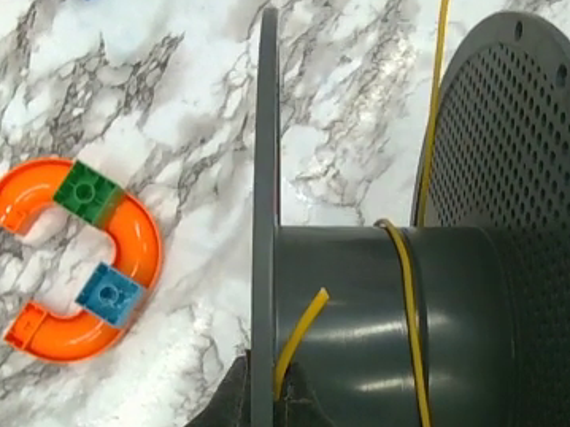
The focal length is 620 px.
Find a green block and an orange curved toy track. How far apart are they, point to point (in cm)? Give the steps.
Green block: pixel (84, 194), depth ≈ 40.6 cm
Orange curved toy track: pixel (61, 338), depth ≈ 41.8 cm
Gap across the image ≈ 9.7 cm
Depth gap = 41.8 - 40.6 = 1.2 cm
Straight-line distance = √(gap across the image² + depth gap²) = √(9.7² + 1.2²) = 9.8 cm
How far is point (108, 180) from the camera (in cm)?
39.9
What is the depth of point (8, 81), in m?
0.44
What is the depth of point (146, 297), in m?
0.43
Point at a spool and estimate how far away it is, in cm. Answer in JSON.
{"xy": [526, 243], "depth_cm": 15.3}
